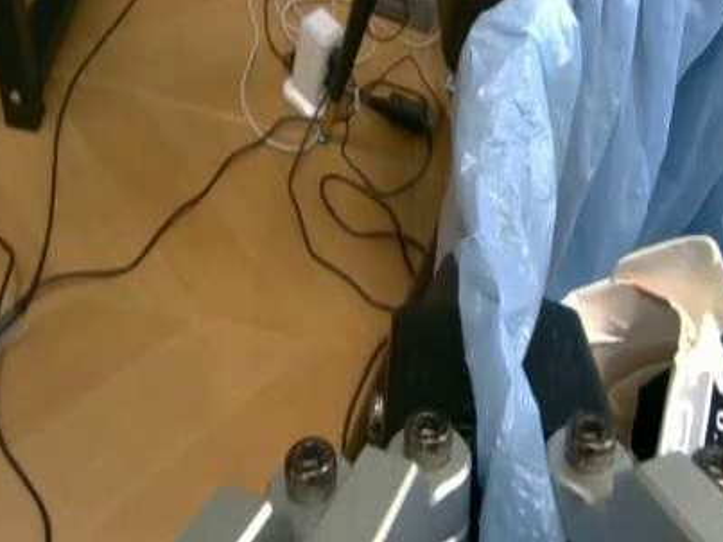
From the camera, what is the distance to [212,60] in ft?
4.178

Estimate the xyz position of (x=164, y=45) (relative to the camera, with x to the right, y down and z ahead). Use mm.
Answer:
(-403, -348, 1257)

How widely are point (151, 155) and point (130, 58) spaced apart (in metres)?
0.206

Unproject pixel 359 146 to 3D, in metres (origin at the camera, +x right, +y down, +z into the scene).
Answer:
(0.000, -0.199, 1.255)

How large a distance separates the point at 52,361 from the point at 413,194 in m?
0.686

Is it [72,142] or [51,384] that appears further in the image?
[72,142]

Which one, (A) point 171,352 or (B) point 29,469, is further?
(A) point 171,352

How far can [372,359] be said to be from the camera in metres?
0.995

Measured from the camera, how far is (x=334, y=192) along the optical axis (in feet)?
3.854

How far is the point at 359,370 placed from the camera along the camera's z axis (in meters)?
0.994

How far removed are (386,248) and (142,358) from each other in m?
0.458

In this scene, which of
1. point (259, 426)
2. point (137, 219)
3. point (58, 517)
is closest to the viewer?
point (58, 517)

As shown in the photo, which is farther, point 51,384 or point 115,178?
point 115,178

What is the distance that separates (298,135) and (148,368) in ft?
1.598

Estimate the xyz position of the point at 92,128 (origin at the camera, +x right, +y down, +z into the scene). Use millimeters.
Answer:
(-482, -193, 1111)

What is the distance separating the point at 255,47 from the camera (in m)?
1.324

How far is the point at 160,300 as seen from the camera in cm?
97.7

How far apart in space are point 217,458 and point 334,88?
58.0 cm

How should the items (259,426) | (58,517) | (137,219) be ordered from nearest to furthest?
(58,517) < (259,426) < (137,219)

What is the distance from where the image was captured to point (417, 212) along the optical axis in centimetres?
120.3

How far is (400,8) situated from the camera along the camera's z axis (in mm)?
1484

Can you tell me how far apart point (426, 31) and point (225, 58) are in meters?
0.514

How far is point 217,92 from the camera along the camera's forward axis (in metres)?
1.230
